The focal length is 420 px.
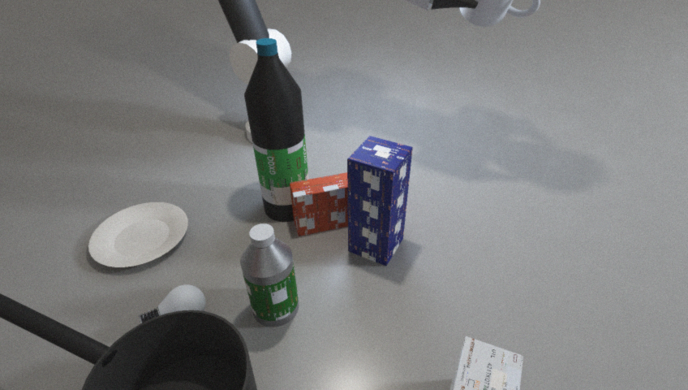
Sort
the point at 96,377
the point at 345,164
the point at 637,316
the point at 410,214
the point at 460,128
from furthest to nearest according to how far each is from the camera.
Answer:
the point at 460,128 → the point at 345,164 → the point at 410,214 → the point at 637,316 → the point at 96,377

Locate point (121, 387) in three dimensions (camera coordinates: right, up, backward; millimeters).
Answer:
(-261, -225, -488)

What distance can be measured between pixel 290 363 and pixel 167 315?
16.7cm

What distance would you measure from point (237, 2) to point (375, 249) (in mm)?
543

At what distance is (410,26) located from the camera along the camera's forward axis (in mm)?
1632

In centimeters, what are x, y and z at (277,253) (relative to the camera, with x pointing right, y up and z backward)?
(-8.4, -7.5, -52.9)

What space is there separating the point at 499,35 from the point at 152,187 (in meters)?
1.31

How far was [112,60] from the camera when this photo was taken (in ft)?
4.58

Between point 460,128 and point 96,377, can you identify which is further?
point 460,128

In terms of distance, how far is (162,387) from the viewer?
51.9 cm

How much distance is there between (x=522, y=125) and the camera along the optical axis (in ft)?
3.35

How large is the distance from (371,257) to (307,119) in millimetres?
501

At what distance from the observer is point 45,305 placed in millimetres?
623

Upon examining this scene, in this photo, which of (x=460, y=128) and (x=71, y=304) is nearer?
(x=71, y=304)

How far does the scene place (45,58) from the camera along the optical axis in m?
1.42

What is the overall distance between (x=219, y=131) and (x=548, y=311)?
80.0cm

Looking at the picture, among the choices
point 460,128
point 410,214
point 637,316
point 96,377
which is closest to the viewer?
point 96,377

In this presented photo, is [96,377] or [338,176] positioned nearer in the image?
[96,377]

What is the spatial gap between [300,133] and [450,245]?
1.030 feet

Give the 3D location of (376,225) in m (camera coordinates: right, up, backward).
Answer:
(0.049, -0.046, -0.631)

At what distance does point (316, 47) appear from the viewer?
146.4 cm

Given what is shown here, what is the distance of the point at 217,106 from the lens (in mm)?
1121

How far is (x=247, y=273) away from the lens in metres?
0.53
